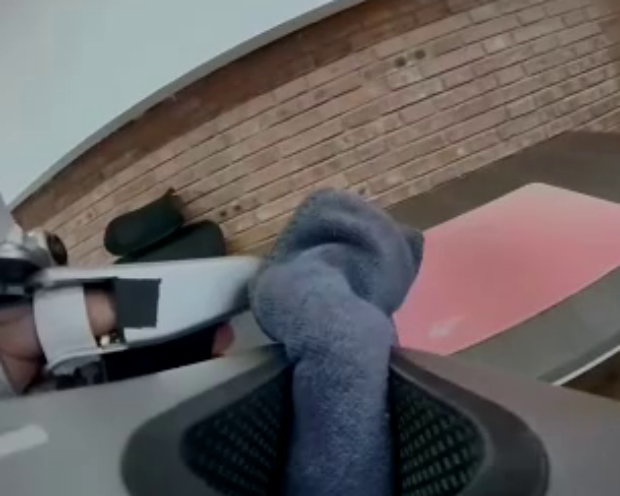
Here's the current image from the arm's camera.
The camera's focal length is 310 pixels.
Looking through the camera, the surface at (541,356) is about 0.27 meters away.
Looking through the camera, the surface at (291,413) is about 0.10 meters away.
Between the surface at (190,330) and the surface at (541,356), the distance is 0.34 meters.
